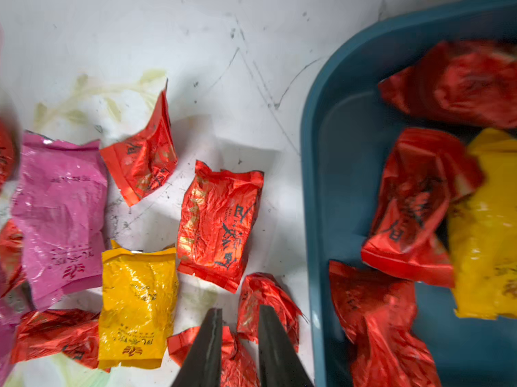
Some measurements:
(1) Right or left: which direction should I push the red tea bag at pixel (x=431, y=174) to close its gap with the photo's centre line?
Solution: Left.
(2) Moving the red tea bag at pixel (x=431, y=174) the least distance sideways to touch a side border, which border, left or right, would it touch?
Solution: Right.
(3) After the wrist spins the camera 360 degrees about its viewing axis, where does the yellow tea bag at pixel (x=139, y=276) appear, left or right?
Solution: Left.
